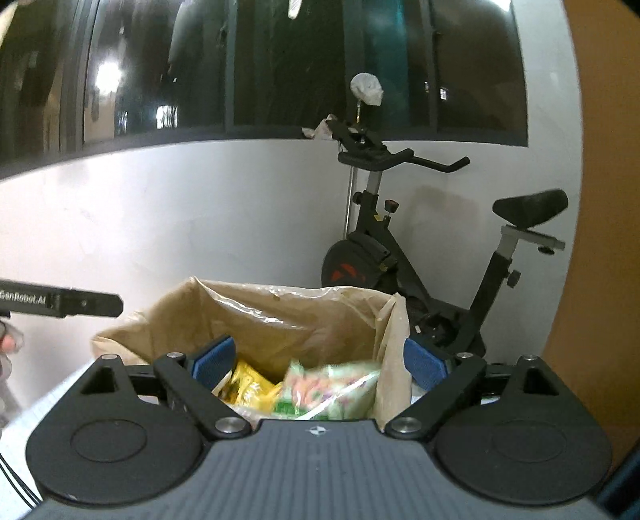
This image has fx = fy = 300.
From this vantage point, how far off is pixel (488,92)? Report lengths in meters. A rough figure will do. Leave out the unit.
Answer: 0.94
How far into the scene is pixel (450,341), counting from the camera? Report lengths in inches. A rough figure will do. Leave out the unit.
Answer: 38
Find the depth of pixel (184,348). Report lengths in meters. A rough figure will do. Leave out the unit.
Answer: 0.36
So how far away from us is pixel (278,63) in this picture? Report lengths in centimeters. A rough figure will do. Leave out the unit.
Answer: 131
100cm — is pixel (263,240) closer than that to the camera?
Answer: no
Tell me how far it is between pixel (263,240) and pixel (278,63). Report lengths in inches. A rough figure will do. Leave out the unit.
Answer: 37
